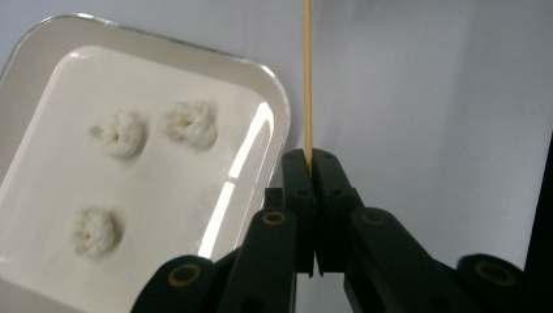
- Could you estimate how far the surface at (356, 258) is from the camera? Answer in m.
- 0.067 m
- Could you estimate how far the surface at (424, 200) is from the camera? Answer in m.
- 0.138 m
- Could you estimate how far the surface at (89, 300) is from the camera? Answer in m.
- 0.142 m
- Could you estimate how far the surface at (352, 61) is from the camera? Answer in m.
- 0.152 m
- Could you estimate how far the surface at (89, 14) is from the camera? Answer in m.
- 0.170 m
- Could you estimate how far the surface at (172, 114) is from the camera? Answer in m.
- 0.142 m
